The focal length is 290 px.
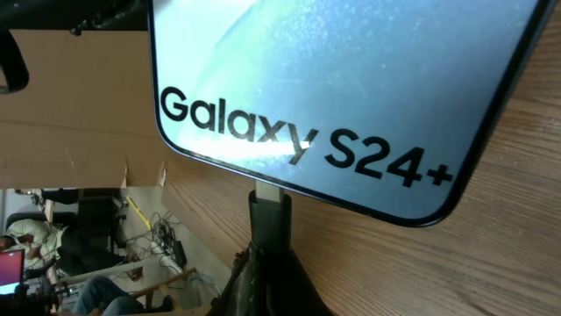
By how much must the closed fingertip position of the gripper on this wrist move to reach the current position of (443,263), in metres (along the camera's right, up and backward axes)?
(0.195, -0.091, -0.237)

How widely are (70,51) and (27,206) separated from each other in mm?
2806

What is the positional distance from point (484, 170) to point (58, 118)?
2.517 ft

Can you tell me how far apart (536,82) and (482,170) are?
10.0 cm

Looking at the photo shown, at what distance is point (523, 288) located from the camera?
28.2 cm

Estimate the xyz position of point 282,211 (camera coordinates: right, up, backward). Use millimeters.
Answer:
(1, -16, -85)

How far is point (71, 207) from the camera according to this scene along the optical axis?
2.74m

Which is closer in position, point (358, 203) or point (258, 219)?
point (358, 203)

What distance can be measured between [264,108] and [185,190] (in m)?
0.74

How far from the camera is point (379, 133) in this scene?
2.38 inches

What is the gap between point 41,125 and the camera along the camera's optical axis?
0.59m

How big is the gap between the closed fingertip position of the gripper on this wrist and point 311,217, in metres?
0.38

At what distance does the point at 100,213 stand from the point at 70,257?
1.518 ft

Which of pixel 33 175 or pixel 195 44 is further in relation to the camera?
pixel 33 175

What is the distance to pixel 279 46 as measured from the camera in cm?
6.2

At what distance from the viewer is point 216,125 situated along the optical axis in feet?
0.24

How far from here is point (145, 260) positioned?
7.870ft

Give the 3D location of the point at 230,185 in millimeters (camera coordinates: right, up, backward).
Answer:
(-104, -63, -623)

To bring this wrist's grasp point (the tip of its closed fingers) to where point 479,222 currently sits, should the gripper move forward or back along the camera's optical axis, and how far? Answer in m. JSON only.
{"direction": "forward", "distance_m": 0.214}

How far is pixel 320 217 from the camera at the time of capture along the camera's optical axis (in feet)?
1.50

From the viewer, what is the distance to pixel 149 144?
0.76 m

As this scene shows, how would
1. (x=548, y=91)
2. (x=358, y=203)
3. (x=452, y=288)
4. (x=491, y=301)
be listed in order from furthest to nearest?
(x=452, y=288)
(x=491, y=301)
(x=548, y=91)
(x=358, y=203)

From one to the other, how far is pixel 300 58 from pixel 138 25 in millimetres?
56

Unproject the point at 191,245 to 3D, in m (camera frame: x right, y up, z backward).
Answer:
(-0.584, -0.597, -1.921)

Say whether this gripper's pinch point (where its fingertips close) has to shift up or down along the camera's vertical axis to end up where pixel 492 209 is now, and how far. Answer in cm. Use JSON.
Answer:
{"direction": "down", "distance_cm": 2.1}

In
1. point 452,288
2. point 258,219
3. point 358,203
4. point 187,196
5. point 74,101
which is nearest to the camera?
point 358,203

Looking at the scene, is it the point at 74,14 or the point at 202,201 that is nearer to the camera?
the point at 74,14
